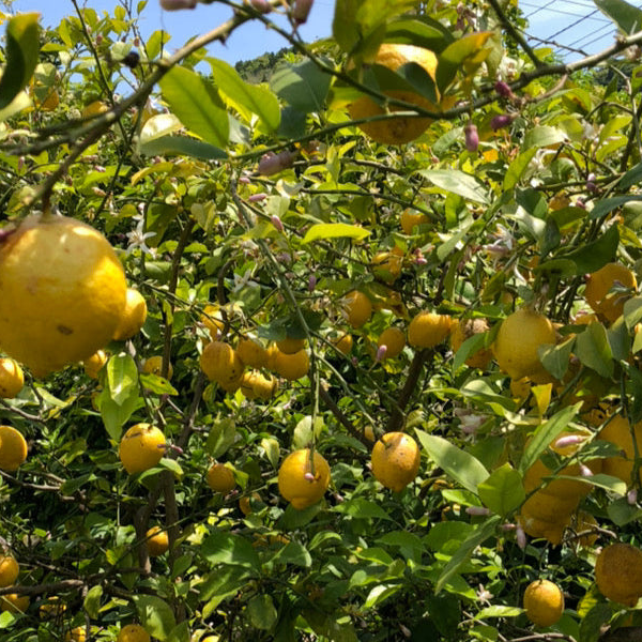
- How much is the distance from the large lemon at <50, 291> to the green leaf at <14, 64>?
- 11.7 cm
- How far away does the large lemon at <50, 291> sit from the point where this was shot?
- 57.4 cm
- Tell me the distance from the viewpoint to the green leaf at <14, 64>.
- 52.6 cm
